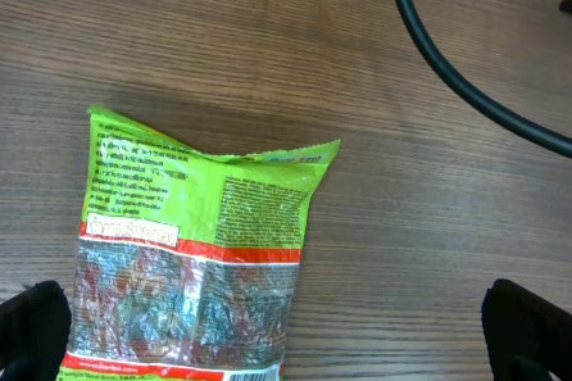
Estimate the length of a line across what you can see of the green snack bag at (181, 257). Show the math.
Actual size ≈ 12.3 cm
Edges: (80, 245), (296, 271)
Apparent size = √((296 − 80)² + (271 − 245)²) = 218 px
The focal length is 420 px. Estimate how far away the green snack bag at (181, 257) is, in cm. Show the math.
Depth = focal length × actual size ÷ apparent size = 420 × 12.3 ÷ 218 = 23.7 cm
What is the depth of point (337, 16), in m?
0.28
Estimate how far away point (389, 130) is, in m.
0.29
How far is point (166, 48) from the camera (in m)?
0.25
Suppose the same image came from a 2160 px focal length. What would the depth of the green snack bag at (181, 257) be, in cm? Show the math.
Depth = focal length × actual size ÷ apparent size = 2160 × 12.3 ÷ 218 = 121.9 cm
